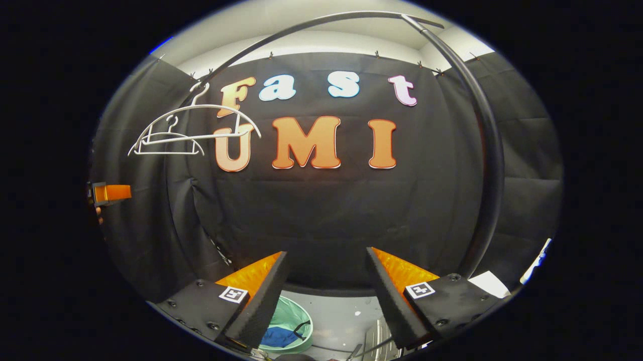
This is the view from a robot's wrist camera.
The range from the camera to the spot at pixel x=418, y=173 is 83.5 cm.
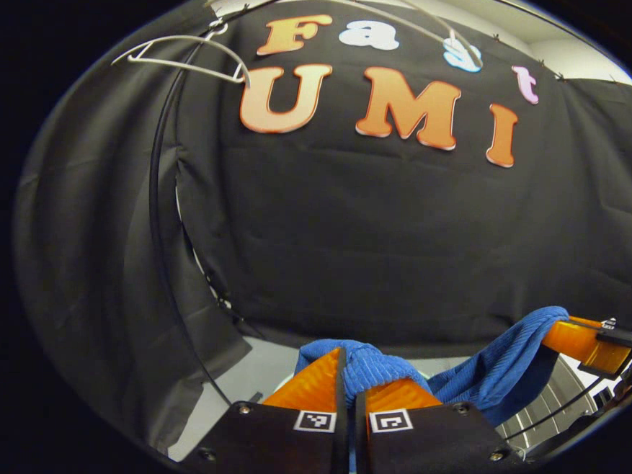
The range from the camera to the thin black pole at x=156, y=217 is 33.9 cm.
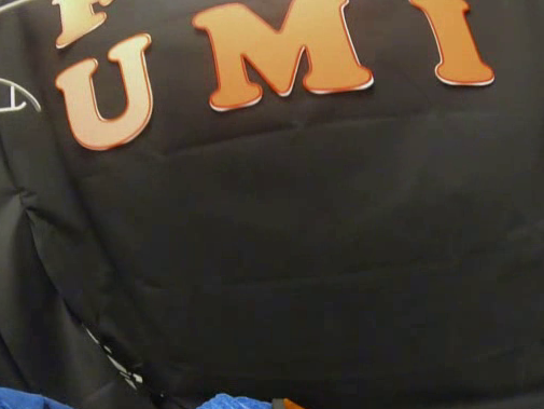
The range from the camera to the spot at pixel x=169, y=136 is 79.9 cm.
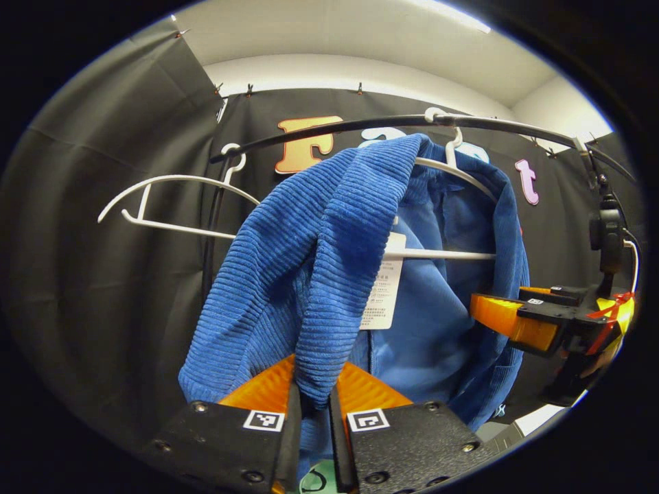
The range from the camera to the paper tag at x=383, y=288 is 17.8 cm.
